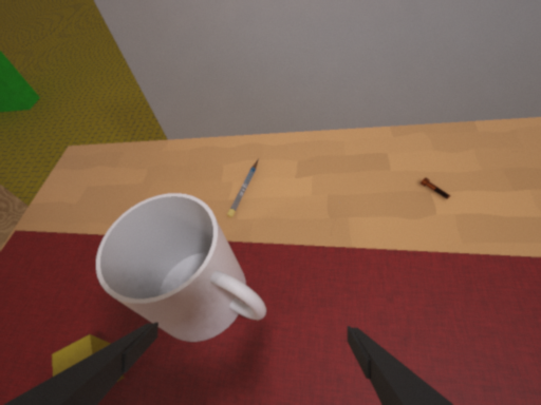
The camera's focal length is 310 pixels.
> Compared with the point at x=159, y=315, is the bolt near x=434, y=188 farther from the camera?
Yes
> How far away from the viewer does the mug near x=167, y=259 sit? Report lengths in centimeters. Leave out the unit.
31
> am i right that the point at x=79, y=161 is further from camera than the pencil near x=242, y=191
Yes
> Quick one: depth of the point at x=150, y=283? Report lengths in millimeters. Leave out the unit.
294
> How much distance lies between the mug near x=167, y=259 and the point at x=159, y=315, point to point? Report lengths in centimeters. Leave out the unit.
10
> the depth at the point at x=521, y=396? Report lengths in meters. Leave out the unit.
0.22
